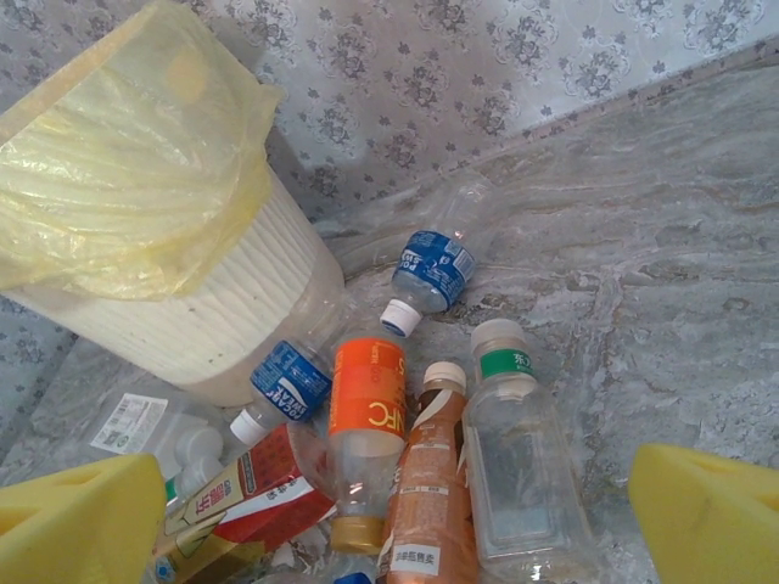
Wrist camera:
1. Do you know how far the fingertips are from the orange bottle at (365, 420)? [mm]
It's 254 mm.
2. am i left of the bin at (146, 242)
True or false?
false
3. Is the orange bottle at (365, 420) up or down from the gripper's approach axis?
Move down.
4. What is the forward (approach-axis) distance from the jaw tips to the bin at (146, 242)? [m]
Approx. 0.238 m.
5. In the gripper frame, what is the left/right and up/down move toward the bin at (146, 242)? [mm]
You'd move 167 mm left and 35 mm down.
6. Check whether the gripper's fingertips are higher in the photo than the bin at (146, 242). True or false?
False.
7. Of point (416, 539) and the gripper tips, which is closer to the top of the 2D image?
The gripper tips are closer to the top edge than point (416, 539).
